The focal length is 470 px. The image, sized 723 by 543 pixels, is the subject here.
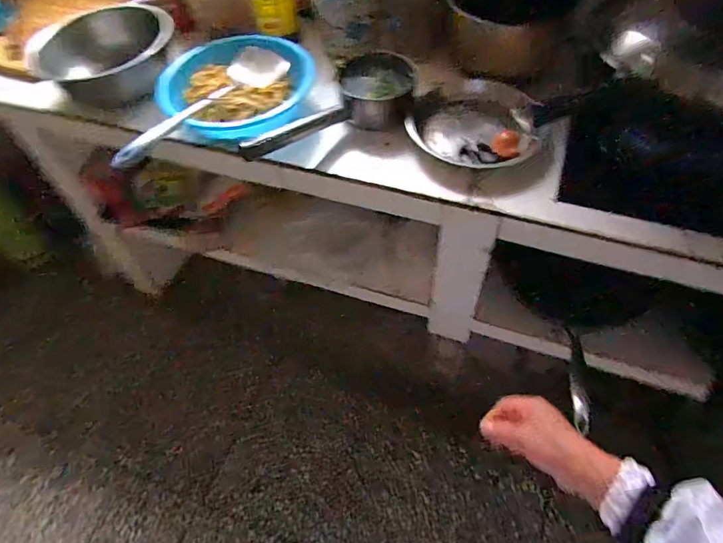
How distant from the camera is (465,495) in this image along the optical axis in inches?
47.06

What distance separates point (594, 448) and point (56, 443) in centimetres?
139.5

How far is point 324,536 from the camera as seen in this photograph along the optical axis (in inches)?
46.50

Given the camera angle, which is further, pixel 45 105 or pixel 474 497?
pixel 474 497

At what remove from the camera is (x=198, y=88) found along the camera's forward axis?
844 millimetres

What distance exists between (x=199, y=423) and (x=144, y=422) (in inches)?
6.03

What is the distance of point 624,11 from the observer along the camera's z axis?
0.747 m

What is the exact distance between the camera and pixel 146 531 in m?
1.209

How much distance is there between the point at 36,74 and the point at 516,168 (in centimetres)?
92.7

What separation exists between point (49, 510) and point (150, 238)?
0.730m

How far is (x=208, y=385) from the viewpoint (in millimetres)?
1394

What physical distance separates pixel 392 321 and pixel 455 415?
29.2 centimetres

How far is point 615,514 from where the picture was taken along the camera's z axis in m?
0.429

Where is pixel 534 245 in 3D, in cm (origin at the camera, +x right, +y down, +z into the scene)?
(32.9, -5.0, 88.7)

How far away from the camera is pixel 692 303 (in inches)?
30.18

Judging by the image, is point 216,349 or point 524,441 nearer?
point 524,441

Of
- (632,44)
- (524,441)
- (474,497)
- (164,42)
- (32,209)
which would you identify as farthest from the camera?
(32,209)

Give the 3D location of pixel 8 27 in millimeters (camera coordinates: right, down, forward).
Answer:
(-809, -562, 1065)

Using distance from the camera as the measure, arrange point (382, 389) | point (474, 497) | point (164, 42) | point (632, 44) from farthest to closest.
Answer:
point (382, 389) > point (474, 497) > point (164, 42) > point (632, 44)

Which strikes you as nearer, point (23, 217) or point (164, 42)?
point (164, 42)

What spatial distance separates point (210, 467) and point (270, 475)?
0.523ft

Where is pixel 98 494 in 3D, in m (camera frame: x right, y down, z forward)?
(-0.670, 0.567, 1.258)

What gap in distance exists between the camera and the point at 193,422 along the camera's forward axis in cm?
134.9
